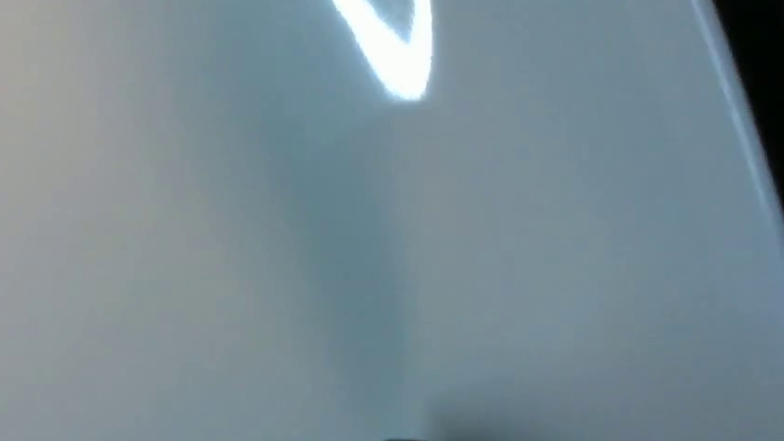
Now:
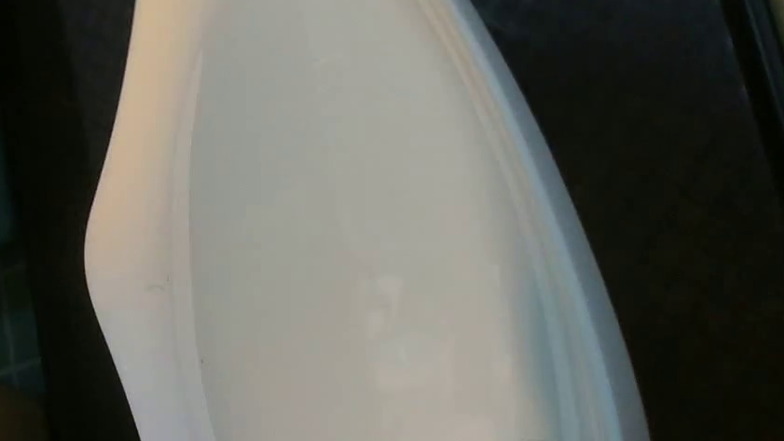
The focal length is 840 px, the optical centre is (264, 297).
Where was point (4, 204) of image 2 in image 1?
out of view
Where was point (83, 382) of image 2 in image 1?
out of view
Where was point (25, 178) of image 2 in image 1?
out of view
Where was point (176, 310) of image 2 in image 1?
out of view
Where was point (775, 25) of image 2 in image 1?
out of view
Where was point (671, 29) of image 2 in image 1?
out of view
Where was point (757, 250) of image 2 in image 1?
out of view
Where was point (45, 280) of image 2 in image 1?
out of view
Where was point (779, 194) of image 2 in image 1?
out of view
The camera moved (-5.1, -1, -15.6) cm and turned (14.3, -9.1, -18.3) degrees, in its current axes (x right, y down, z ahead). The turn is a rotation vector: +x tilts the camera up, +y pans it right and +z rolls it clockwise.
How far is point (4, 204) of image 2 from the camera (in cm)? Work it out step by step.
In image 1: out of view, so can't triangulate
Estimated depth ≈ 39.1 cm
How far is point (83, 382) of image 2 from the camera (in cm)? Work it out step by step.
In image 1: out of view, so can't triangulate
Estimated depth ≈ 37.3 cm
